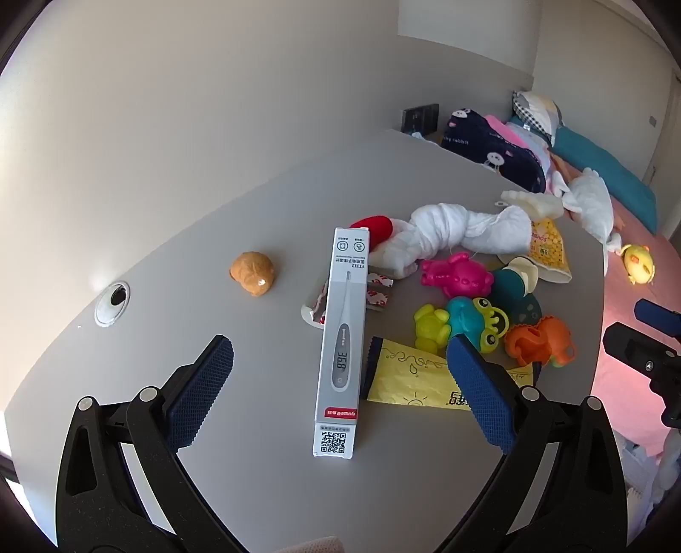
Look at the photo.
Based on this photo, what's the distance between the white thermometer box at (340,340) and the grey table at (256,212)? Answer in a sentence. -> Measured point to point, the white thermometer box at (340,340) and the grey table at (256,212) are 221 mm apart.
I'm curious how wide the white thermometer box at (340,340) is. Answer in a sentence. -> The breadth of the white thermometer box at (340,340) is about 26 mm.
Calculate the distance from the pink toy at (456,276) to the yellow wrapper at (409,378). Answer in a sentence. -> The distance from the pink toy at (456,276) to the yellow wrapper at (409,378) is 98 mm.
